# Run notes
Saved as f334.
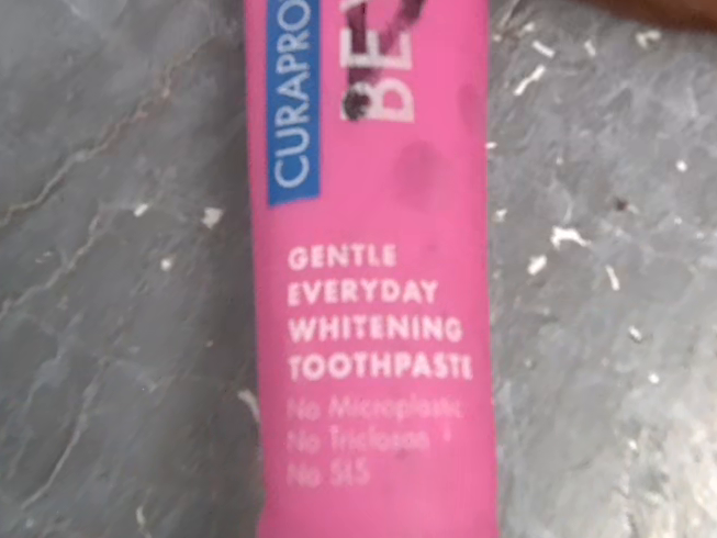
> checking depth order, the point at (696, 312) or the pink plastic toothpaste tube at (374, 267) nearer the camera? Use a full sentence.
Looking at the point at (696, 312) and the pink plastic toothpaste tube at (374, 267), the camera sits closer to the pink plastic toothpaste tube at (374, 267).
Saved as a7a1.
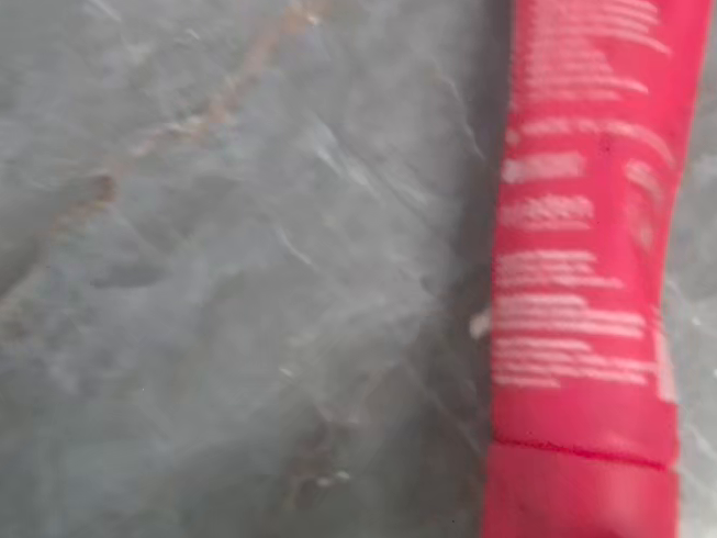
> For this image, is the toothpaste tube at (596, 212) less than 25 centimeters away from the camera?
yes
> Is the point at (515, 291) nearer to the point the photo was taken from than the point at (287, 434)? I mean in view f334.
no
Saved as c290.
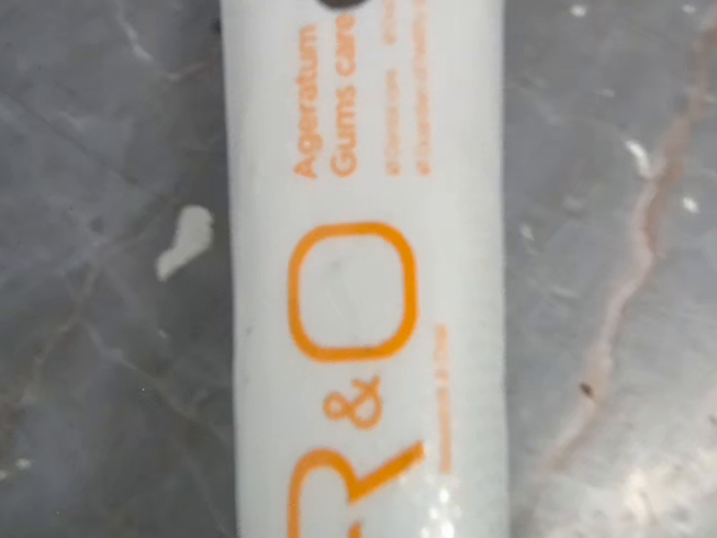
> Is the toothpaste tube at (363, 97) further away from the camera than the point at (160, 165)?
no
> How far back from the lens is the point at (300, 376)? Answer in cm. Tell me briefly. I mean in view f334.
The camera depth at the point at (300, 376) is 8.6 centimeters.
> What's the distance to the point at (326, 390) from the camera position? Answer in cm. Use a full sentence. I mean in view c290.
Measured from the camera, the point at (326, 390) is 8.0 centimeters away.
